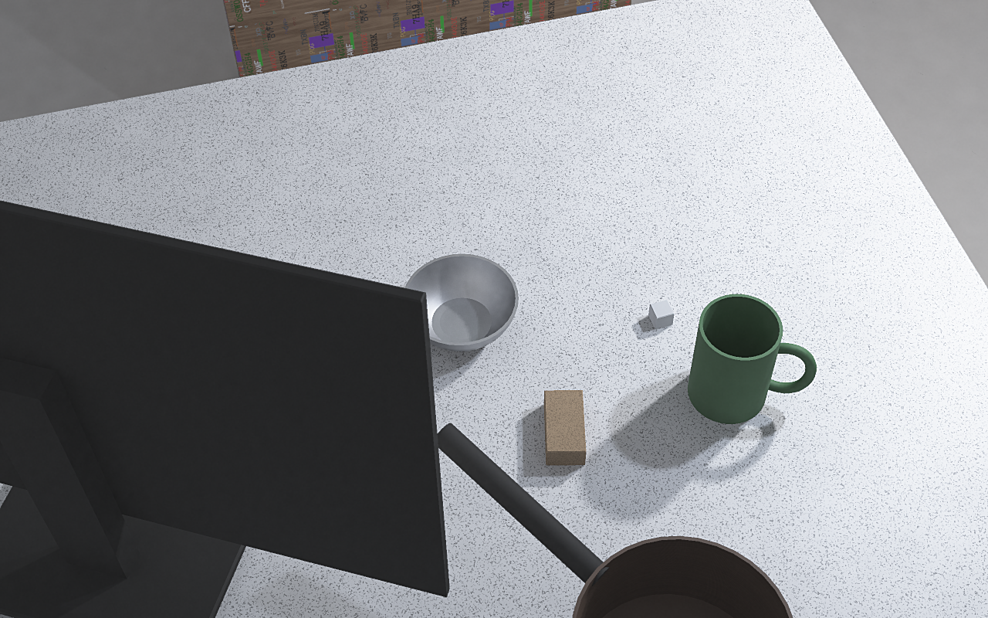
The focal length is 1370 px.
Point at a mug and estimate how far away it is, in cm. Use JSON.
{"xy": [739, 378], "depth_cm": 119.5}
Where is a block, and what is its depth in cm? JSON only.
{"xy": [661, 314], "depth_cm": 130.7}
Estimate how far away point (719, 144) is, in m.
1.469
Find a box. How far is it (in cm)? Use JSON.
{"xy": [564, 427], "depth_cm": 122.4}
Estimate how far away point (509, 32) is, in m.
1.583
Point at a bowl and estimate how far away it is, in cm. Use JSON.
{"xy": [465, 300], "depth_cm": 133.7}
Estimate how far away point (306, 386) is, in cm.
87.9
